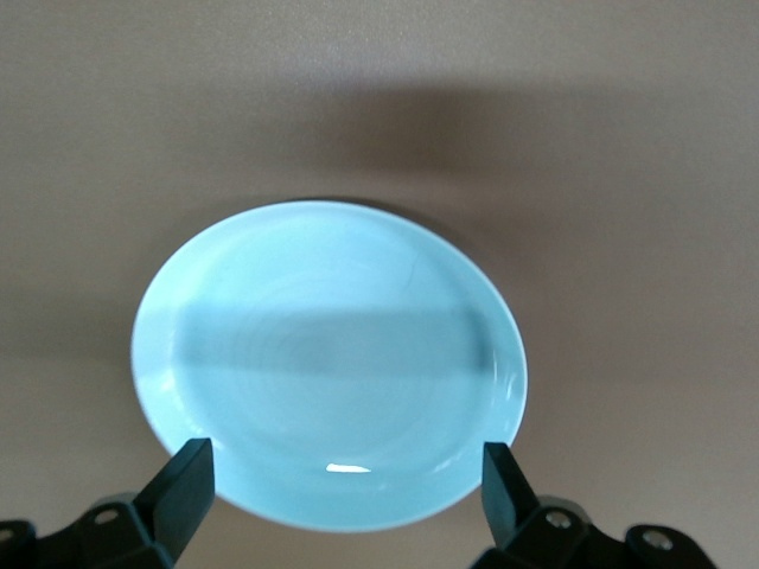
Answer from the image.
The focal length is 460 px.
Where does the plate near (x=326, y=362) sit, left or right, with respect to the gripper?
Left
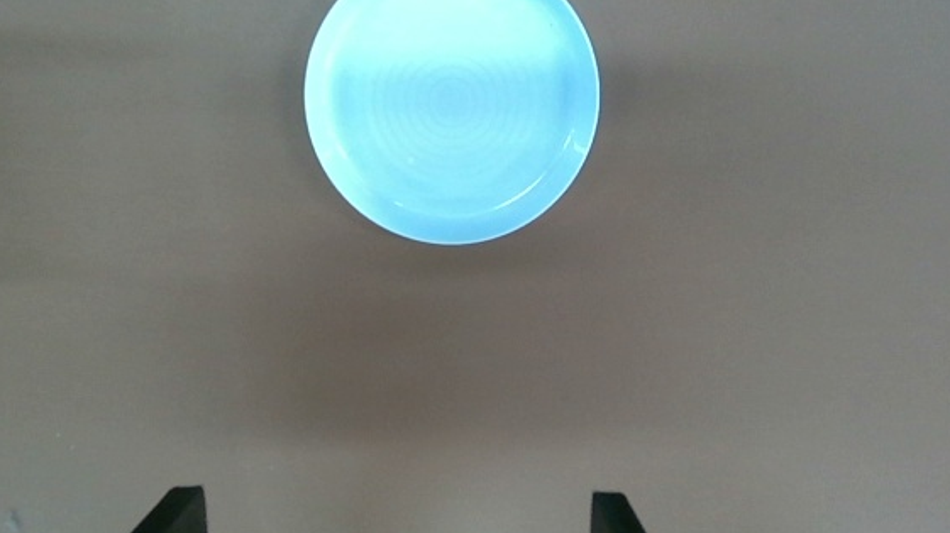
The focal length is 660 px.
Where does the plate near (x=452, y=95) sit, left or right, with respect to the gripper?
Right
